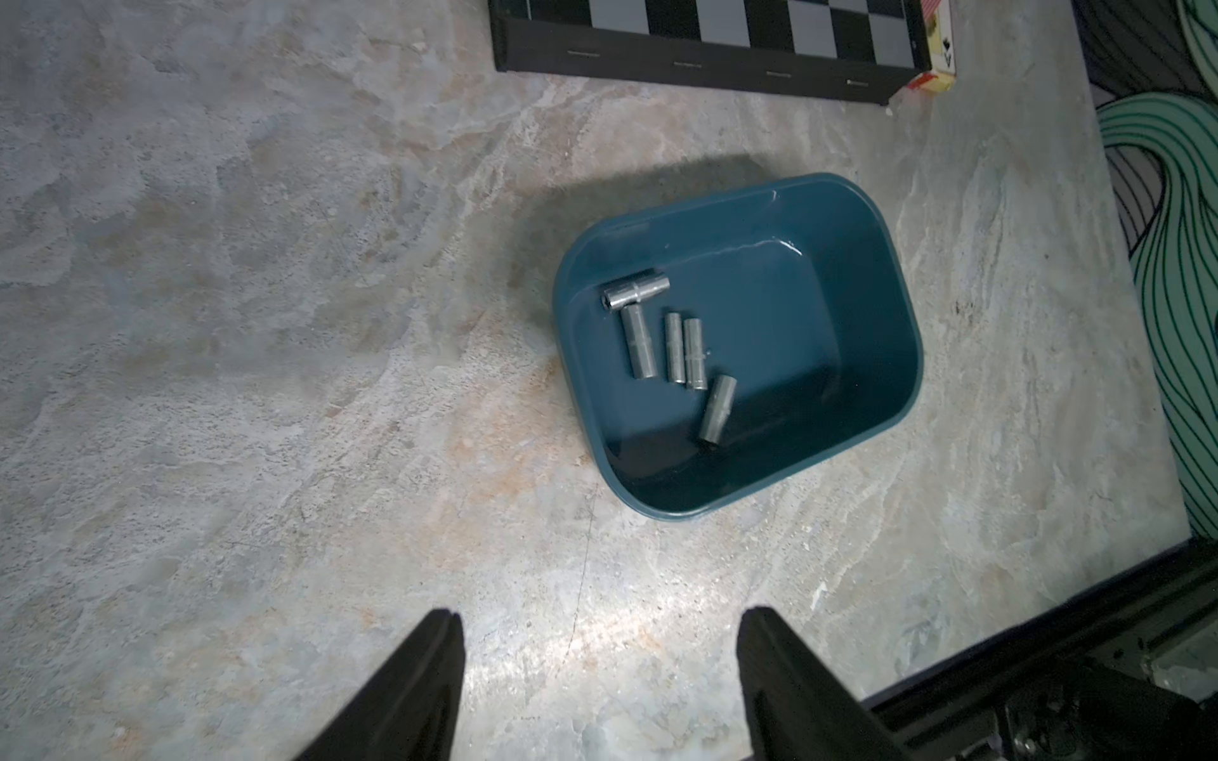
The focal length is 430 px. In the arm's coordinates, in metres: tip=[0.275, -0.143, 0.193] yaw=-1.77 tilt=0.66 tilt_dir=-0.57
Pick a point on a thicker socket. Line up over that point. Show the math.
Thicker socket: pixel (695, 352)
Spot straight below the gripper: (523, 513)
Error right in the image ≈ 0.118 m
Error up in the image ≈ 0.101 m
Image right, in the arm's axes = (cos(yaw), sin(yaw)) = (cos(-1.77), sin(-1.77)) = (-0.198, -0.980)
Image up, in the arm's axes = (-sin(yaw), cos(yaw)) = (0.980, -0.198)
Move = error right × image right + error up × image up = 0.118 × (-0.198, -0.980) + 0.101 × (0.980, -0.198) = (0.076, -0.136) m
New position = tip + move = (0.275, -0.143) + (0.076, -0.136) = (0.351, -0.279) m
Distance to move = √(0.076² + (-0.136)²) = 0.156 m
Lined up to begin with (within 0.02 m)? 0.156 ≥ 0.02, so no
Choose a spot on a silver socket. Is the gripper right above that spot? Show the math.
Silver socket: pixel (717, 413)
Spot straight below the gripper: (523, 513)
Error right in the image ≈ 0.134 m
Error up in the image ≈ 0.061 m
Image right, in the arm's axes = (cos(yaw), sin(yaw)) = (cos(-1.77), sin(-1.77)) = (-0.198, -0.980)
Image up, in the arm's axes = (-sin(yaw), cos(yaw)) = (0.980, -0.198)
Move = error right × image right + error up × image up = 0.134 × (-0.198, -0.980) + 0.061 × (0.980, -0.198) = (0.033, -0.143) m
New position = tip + move = (0.275, -0.143) + (0.033, -0.143) = (0.308, -0.286) m
Distance to move = √(0.033² + (-0.143)²) = 0.147 m
Lined up (within 0.02 m)? 0.147 ≥ 0.02, so no
